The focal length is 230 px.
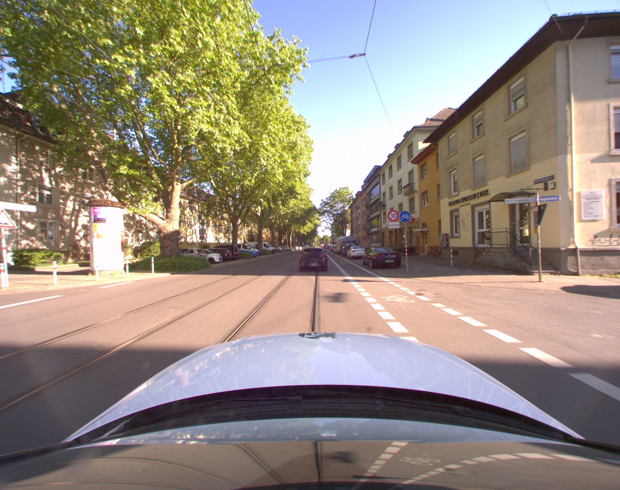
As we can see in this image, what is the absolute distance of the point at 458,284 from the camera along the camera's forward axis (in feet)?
29.5

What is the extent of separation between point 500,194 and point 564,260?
171 inches

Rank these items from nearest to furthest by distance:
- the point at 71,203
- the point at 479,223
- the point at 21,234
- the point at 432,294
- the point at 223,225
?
the point at 432,294
the point at 479,223
the point at 21,234
the point at 71,203
the point at 223,225

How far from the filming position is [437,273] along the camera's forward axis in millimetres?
11203

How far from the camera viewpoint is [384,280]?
10020mm

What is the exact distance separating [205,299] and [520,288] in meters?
10.4

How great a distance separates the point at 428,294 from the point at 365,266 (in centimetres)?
988

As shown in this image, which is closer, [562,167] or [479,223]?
[562,167]

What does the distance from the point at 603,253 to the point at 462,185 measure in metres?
7.91

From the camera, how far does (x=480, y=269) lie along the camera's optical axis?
11.6 meters

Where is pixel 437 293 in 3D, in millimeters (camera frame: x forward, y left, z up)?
(7116, -3783, -1525)

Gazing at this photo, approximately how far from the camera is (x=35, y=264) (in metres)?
15.9

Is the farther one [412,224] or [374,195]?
[374,195]

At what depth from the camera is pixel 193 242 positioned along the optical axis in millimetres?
41992

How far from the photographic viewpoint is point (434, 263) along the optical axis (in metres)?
15.1

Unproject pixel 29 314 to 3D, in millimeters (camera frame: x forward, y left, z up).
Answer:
(5637, 6915, -1703)

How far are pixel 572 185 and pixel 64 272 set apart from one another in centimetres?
2685

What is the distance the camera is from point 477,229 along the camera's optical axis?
48.6 feet

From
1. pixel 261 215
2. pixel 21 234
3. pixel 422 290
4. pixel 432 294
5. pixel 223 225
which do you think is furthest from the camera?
pixel 223 225

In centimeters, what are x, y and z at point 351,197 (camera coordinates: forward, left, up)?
(7108, -1123, 1398)

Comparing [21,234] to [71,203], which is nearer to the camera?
[21,234]

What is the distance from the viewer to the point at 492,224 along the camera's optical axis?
13.3 m

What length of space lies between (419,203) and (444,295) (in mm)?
19692
